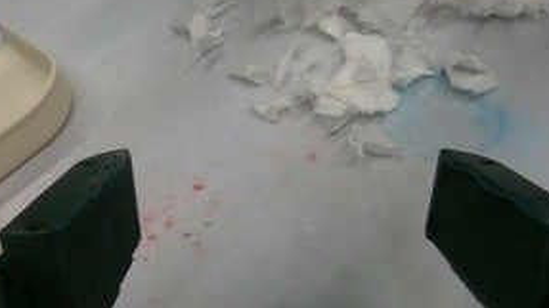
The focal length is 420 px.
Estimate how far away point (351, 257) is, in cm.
13.5
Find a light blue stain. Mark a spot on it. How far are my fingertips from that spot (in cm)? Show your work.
Where the fingertips would meet: pixel (280, 185), depth: about 10.8 cm
Light blue stain: pixel (440, 119), depth: about 15.9 cm
Forward = object depth - fingertip depth = 15.9 - 10.8 = 5.1 cm
Right of the fingertips: about 6.4 cm
Down from the fingertips: about -2.8 cm
Straight-line distance = sqrt(forward^2 + right^2 + down^2) = sqrt(5.1^2 + 6.4^2 + (-2.8)^2) = 8.6 cm
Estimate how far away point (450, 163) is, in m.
0.096
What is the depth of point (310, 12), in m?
0.212
